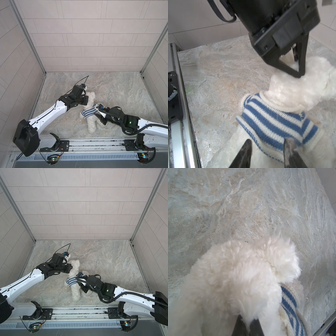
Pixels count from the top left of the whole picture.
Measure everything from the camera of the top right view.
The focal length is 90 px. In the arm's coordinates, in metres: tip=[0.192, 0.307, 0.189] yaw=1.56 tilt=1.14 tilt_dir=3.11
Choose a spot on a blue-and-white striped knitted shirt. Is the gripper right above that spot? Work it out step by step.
Blue-and-white striped knitted shirt: pixel (274, 120)
Spot straight below the gripper: (262, 150)
Gap right in the image ≈ 0.017 m
Gap up in the image ≈ 0.035 m
Image right, in the arm's axes = (cos(yaw), sin(yaw)) = (cos(1.56), sin(1.56)) = (0.011, 1.000)
Image up, in the arm's axes = (-sin(yaw), cos(yaw)) = (-1.000, 0.011)
Move = gap right · image right + gap up · image up = 0.017 · (0.011, 1.000) + 0.035 · (-1.000, 0.011) = (-0.035, 0.017) m
New position = tip + move = (0.192, 0.307) + (-0.035, 0.017) = (0.157, 0.324) m
Length of the move = √((-0.035)² + 0.017²) = 0.039 m
Lined up (within 0.02 m)? 0.039 ≥ 0.02, so no
